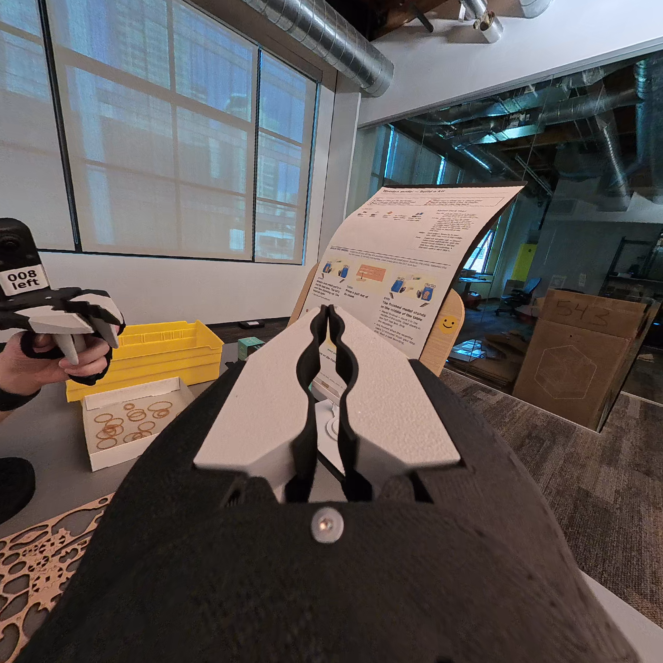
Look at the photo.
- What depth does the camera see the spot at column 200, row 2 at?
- 2.24 meters
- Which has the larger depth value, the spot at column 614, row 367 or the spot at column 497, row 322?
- the spot at column 497, row 322
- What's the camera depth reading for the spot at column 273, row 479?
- 0.07 meters
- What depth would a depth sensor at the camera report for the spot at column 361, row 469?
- 0.07 meters
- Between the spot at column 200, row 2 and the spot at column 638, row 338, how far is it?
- 4.17 meters
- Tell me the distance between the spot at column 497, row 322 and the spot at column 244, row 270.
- 4.21 meters
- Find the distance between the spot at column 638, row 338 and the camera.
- 1.91 meters
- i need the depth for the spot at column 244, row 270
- 3.20 meters
